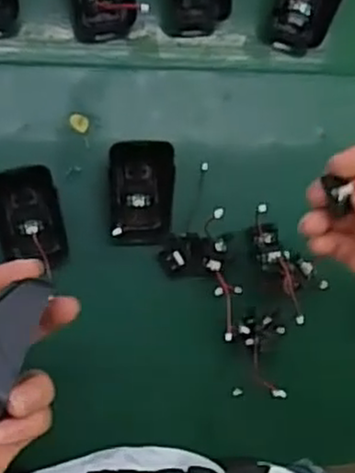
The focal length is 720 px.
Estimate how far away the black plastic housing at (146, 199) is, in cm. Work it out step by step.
Edges: (141, 140), (141, 244)
Physical span ~ 7.2 cm
Span in the image = 244 - 140 = 104 px
Depth = focal length * physical span / span in the image = 720 * 7.2 / 104 = 49.8 cm
